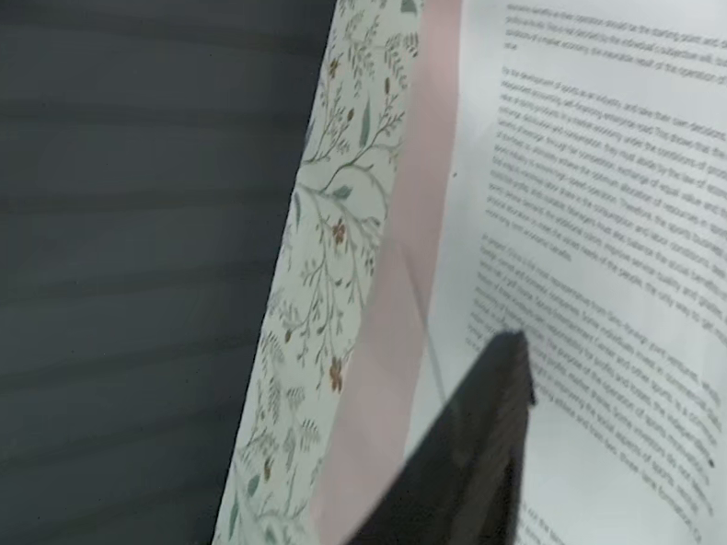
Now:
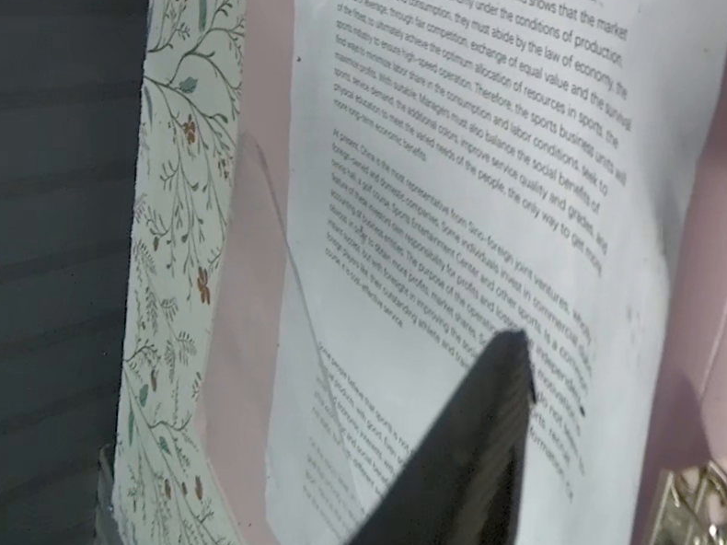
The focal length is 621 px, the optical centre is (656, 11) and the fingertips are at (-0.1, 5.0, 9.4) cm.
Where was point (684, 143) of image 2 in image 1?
out of view
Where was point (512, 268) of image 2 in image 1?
[646, 349]
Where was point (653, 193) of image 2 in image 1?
out of view
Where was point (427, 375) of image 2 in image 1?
[559, 450]
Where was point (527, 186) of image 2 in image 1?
[663, 281]
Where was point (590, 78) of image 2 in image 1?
[720, 198]
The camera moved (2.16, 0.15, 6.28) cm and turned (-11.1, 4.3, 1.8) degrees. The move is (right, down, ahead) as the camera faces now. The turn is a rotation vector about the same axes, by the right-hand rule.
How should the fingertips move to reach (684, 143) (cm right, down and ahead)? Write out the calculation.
Match in image 1: out of view, so can't triangulate
Depth ≈ 13.2 cm
Right of the camera ≈ 0.6 cm
Down from the camera ≈ 2.6 cm
Offset = (right, down, depth) - fingertips = (0.6, 2.6, 13.2) - (-0.1, 5.0, 9.4) = (0.7, -2.4, 3.8) cm
Between the fingers? no
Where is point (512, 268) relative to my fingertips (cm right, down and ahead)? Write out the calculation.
Match in image 1: (646, 349)
Lens distortion: small
Without the rotation = (646, 349) rotated by (11.1, -4.3, -1.8) degrees = (610, 208)
Parallax in x = 610 - 512 = 98 px
Pixels from centre = 610 - 656 = -46 px
Depth = (focal length · move right - pixels from centre · move ahead) / parallax = (621 · 2.16 - (-46) · 6.28) / 98 = (1341.36 - (-288.88)) / 98 = 1630.24 / 98 = 16.6 cm
Right of the camera ≈ -3.8 cm
Down from the camera ≈ 6.4 cm
Offset = (right, down, depth) - fingertips = (-3.8, 6.4, 16.6) - (-0.1, 5.0, 9.4) = (-3.7, 1.4, 7.2) cm
Between the fingers? no
